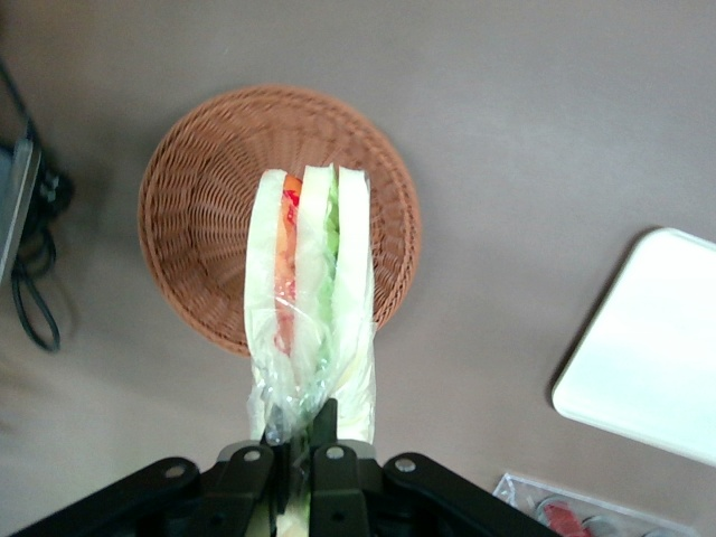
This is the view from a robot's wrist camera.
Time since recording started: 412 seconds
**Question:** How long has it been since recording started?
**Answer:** It has been 412 seconds since recording started.

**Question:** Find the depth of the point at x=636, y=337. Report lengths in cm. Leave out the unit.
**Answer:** 53.8

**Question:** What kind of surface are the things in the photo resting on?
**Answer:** They are resting on a plain, smooth greyish surface.

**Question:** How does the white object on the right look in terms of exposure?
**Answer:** Very bright, nearly overexposed

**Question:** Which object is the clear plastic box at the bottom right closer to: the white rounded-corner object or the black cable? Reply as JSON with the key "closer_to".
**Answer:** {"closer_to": "white rounded-corner object"}

